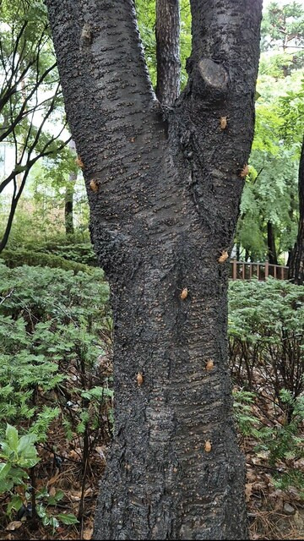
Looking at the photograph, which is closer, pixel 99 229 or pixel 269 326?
pixel 99 229

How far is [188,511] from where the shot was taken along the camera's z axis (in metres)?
1.30

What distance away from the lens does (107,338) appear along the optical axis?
356cm

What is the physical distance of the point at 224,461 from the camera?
4.52ft

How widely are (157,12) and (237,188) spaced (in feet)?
12.6

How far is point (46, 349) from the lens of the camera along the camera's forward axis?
255cm

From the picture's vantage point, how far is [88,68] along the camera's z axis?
4.76 ft

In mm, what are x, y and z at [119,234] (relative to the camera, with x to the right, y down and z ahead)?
(-112, -123, 1439)

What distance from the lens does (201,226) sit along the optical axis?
1.42 metres

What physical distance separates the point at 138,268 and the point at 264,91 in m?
12.8

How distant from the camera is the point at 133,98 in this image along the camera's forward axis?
145cm

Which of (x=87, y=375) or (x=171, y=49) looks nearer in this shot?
(x=87, y=375)

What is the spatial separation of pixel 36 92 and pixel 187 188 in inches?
313

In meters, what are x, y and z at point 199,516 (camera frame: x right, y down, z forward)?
(0.15, 0.76, 1.30)

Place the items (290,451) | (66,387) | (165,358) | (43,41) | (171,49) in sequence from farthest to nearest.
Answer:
(43,41) → (171,49) → (66,387) → (290,451) → (165,358)

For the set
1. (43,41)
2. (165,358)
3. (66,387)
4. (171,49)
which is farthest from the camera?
(43,41)

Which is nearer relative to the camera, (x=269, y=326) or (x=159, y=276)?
(x=159, y=276)

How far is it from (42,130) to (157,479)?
9.03m

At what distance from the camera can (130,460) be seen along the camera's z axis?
1.38m

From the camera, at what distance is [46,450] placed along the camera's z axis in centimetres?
226

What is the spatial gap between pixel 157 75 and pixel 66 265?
4055mm

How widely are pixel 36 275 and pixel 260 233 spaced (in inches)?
538

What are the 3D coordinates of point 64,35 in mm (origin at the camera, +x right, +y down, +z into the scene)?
(-313, -842, 1501)
